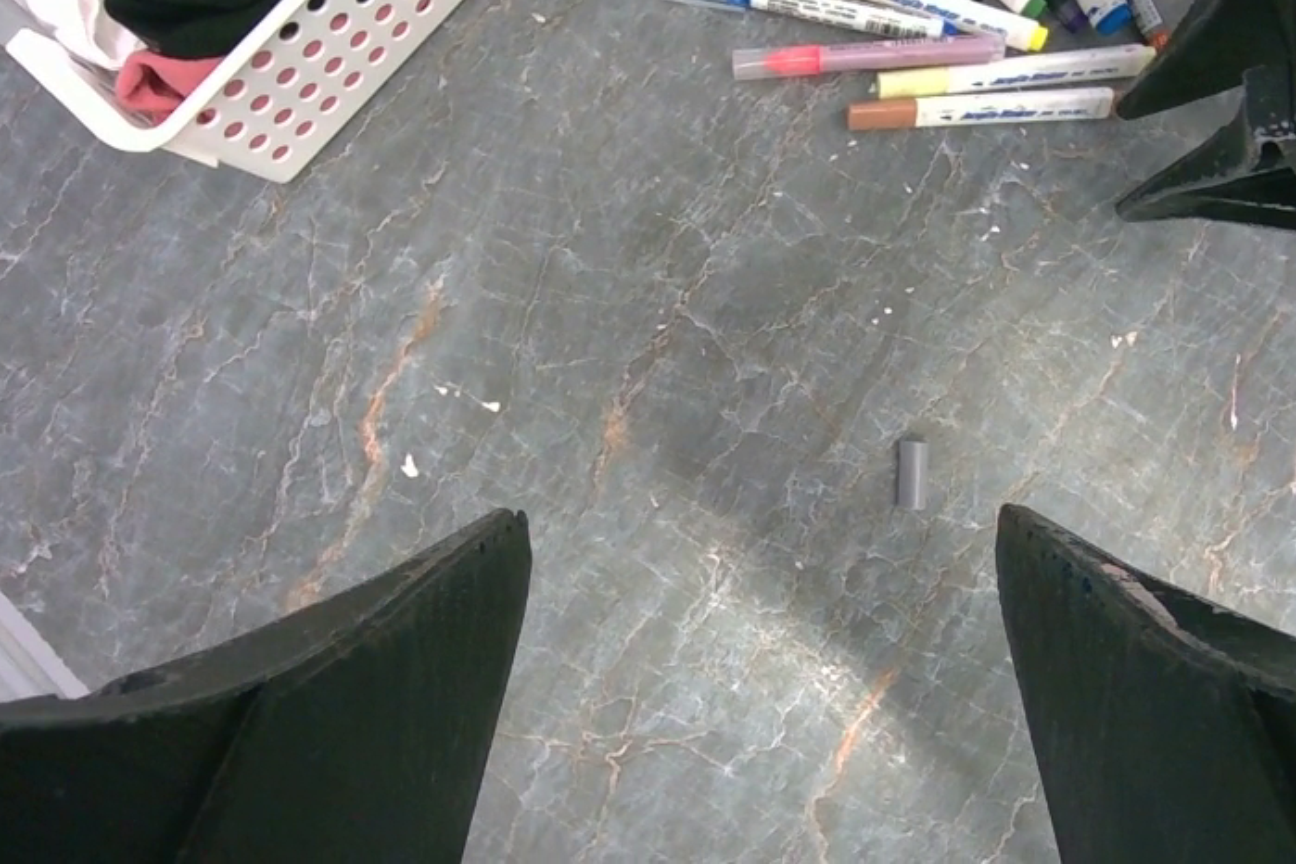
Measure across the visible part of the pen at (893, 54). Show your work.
Real size ≈ 11.8 cm
Opposite edges: (733, 65), (1003, 47)
Size in pixels = √((1003 − 733)² + (65 − 47)²) = 271 px
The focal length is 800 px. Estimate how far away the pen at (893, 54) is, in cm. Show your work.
Distance from the camera = focal length × real size / size in pixels = 800 × 11.8 / 271 = 34.8 cm
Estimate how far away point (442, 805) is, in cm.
10.9
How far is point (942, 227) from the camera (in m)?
0.361
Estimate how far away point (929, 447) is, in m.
0.362
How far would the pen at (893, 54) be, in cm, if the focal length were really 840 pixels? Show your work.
Distance from the camera = focal length × real size / size in pixels = 840 × 11.8 / 271 = 36.6 cm
